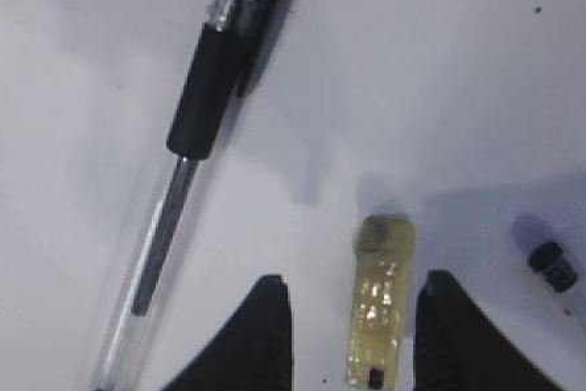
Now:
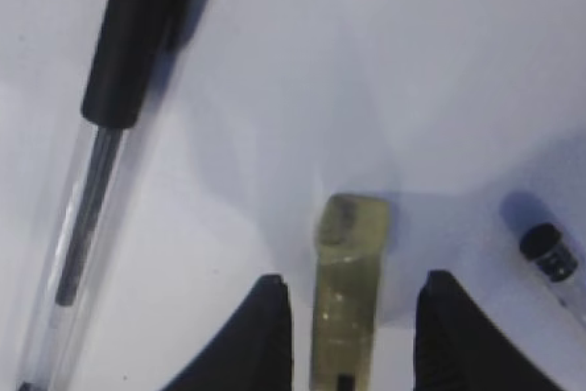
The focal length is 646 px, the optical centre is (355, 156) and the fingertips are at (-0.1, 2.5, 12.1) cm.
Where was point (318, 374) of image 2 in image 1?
[353, 367]
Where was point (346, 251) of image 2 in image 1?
[380, 257]
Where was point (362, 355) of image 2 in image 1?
[390, 351]
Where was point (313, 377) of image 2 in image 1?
[348, 369]
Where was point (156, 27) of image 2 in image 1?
[230, 77]
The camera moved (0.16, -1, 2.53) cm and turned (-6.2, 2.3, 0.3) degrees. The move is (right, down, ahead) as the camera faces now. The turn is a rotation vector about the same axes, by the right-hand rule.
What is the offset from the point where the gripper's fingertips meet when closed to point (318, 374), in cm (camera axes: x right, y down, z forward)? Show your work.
Match in image 1: (353, 367)
Lens distortion: small
Corrected for the turn = (353, 367) rotated by (6.2, -2.3, -0.3) degrees = (328, 292)
Parallax in y = 292 − 374 = -82 px
Pixels from centre = 292 − 156 = 136 px
Depth = (focal length × move down − pixels from centre × move ahead) ÷ parallax = (646 × (-1) − 136 × 2.53) ÷ (-82) = (-646 − 344.08) ÷ (-82) = -990.08 ÷ (-82) = 12.1 cm
Right of the camera = (x − centre x) × depth ÷ focal length = (318 − 355) × 12.1 ÷ 646 = -0.7 cm
Down from the camera = (y − centre y) × depth ÷ focal length = (374 − 156) × 12.1 ÷ 646 = 4.1 cm
From the fingertips = (right, down, depth) − fingertips = (-0.7, 4.1, 12.1) − (-0.1, 2.5, 12.1) = (-0.6, 1.6, 0.0) cm
Between the fingers? maybe
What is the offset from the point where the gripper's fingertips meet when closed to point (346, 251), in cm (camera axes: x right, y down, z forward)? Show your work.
Match in image 1: (380, 257)
Lens distortion: small
Corrected for the turn = (380, 257) rotated by (6.2, -2.3, -0.3) degrees = (354, 186)
Parallax in y = 186 − 251 = -65 px
Pixels from centre = 186 − 156 = 30 px
Depth = (focal length × move down − pixels from centre × move ahead) ÷ parallax = (646 × (-1) − 30 × 2.53) ÷ (-65) = (-646 − 75.9) ÷ (-65) = -721.9 ÷ (-65) = 11.1 cm
Right of the camera = (x − centre x) × depth ÷ focal length = (346 − 355) × 11.1 ÷ 646 = -0.2 cm
Down from the camera = (y − centre y) × depth ÷ focal length = (251 − 156) × 11.1 ÷ 646 = 1.6 cm
From the fingertips = (right, down, depth) − fingertips = (-0.2, 1.6, 11.1) − (-0.1, 2.5, 12.1) = (-0.1, -0.9, -1.0) cm
Between the fingers? maybe
